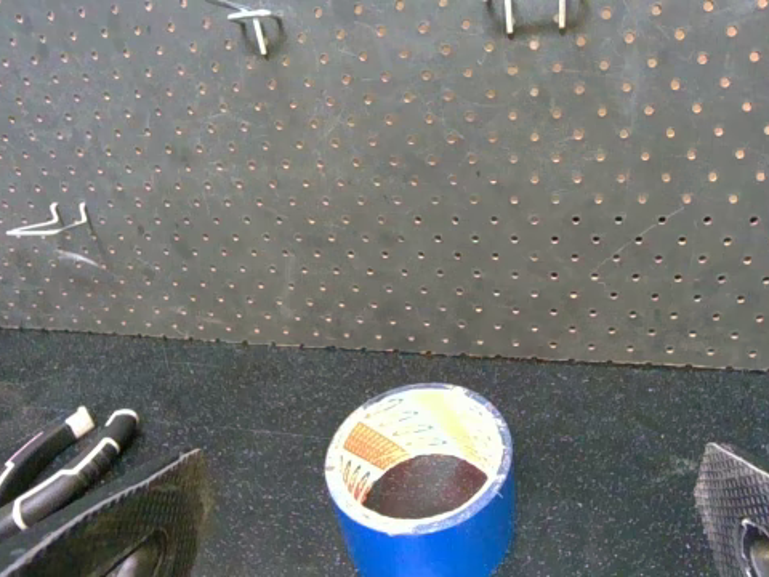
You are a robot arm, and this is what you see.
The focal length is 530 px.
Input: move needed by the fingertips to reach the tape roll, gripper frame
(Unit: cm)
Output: left by 2.4, down by 15.8, forward by 15.2
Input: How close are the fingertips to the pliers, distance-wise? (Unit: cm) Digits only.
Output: 32.9
